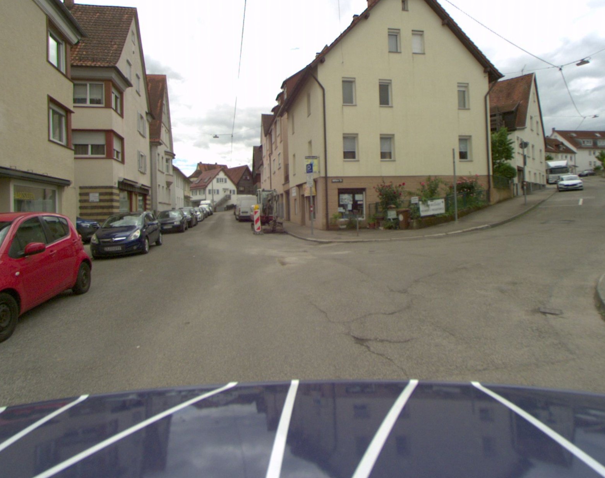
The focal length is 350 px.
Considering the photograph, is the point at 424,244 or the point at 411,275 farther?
the point at 424,244

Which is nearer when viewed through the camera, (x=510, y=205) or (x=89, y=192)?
(x=89, y=192)

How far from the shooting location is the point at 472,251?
10007mm

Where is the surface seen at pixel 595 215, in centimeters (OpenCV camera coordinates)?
(1269, -106, 1540)

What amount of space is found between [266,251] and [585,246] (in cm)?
913

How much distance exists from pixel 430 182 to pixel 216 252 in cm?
1220

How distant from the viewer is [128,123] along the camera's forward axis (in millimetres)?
22247

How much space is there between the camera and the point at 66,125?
545 inches

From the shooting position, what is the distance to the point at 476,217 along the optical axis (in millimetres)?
17063

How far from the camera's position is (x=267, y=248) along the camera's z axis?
13.0 m

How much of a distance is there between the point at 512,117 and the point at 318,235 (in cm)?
2753

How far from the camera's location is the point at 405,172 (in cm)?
1923

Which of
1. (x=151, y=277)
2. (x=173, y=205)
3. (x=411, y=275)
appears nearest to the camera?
(x=411, y=275)

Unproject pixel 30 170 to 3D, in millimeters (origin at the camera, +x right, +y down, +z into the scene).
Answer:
(-8926, -2267, 11221)

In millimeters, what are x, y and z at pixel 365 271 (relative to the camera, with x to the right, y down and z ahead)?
(1461, 726, 8252)

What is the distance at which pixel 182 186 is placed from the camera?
48.7m

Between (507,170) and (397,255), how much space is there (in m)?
24.1

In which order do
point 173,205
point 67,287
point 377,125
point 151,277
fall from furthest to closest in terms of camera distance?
point 173,205 > point 377,125 > point 151,277 > point 67,287

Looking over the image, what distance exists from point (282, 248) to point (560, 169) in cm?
5436

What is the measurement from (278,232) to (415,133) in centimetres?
934

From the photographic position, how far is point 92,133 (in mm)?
19009

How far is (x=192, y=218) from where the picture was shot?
2565cm

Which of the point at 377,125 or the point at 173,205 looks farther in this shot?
the point at 173,205
